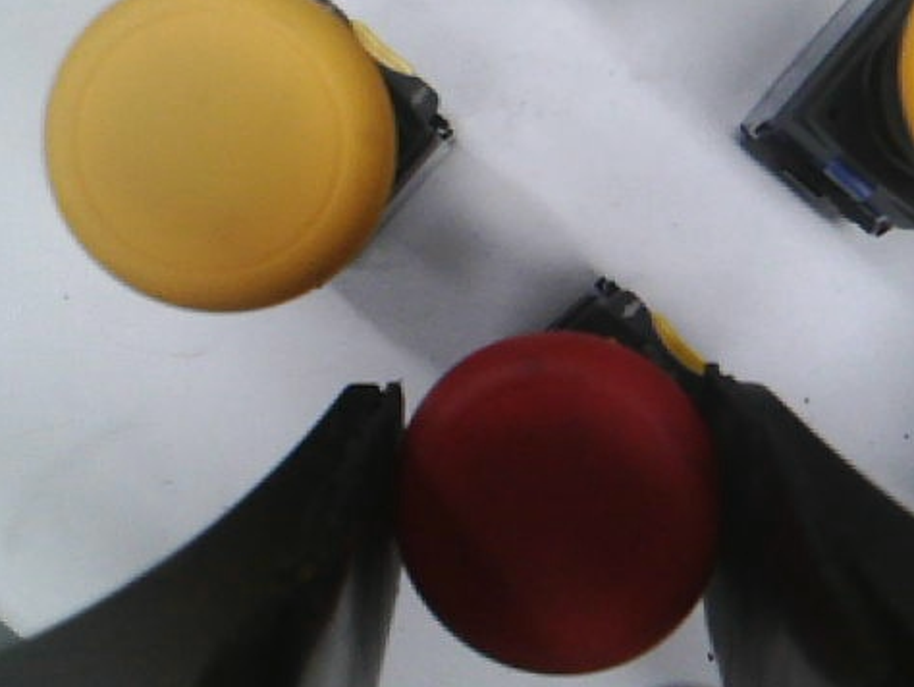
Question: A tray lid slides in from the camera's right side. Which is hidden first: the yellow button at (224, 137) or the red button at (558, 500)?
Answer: the red button

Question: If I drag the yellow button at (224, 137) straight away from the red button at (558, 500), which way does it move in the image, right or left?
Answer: left

